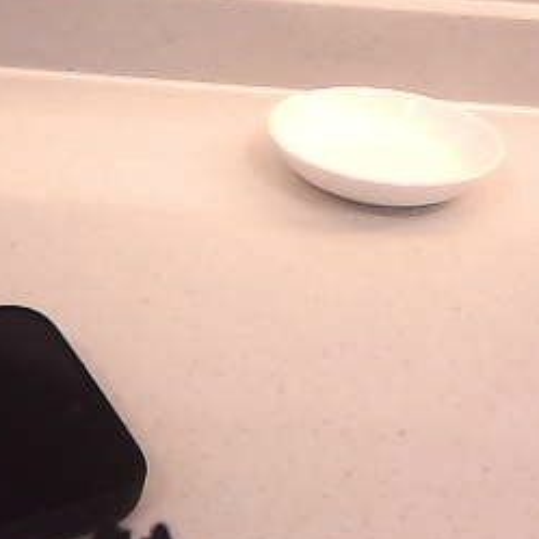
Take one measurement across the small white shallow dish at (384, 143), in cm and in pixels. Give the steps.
Actual span ≈ 9.7 cm
Edges: (266, 129), (497, 167)
Span in the image = √((497 - 266)² + (167 - 129)²) = 234 px
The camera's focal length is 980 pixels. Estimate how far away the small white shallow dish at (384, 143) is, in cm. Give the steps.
Distance = focal length · actual span / span in the image = 980 · 9.7 / 234 = 40.6 cm
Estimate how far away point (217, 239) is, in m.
0.374
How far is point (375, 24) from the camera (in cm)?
50.4
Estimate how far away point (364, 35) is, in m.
0.507
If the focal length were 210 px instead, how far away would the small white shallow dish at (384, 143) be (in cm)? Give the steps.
Distance = focal length · actual span / span in the image = 210 · 9.7 / 234 = 8.7 cm
